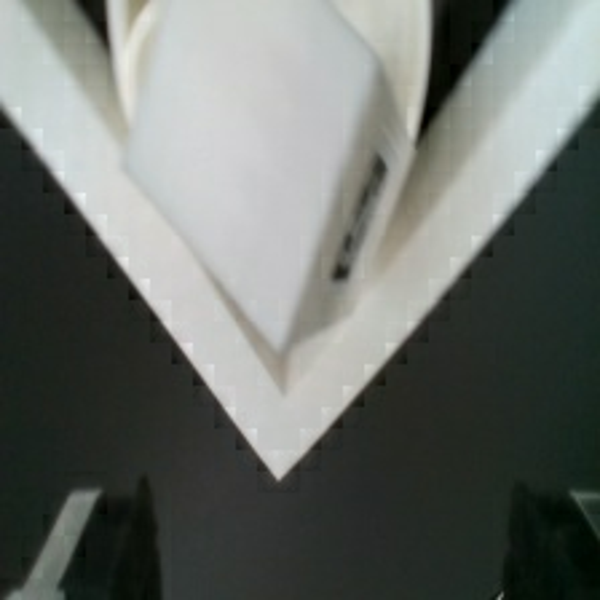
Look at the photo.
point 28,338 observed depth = 19.2 cm
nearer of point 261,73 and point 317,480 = point 261,73
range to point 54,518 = 22.4 cm
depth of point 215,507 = 23.4 cm
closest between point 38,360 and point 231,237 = point 231,237
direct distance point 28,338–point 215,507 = 10.3 cm
